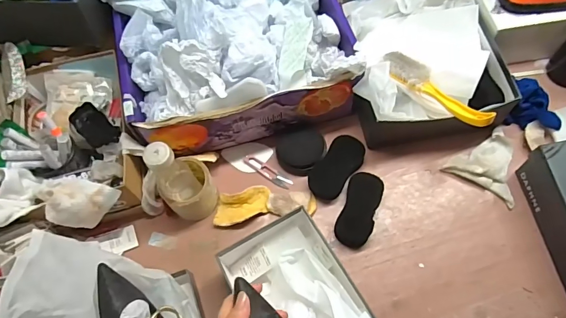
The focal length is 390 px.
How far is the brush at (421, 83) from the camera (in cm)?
67.7
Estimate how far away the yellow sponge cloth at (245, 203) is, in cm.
70.0
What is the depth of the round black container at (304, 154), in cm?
71.7
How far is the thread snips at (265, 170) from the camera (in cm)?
73.9
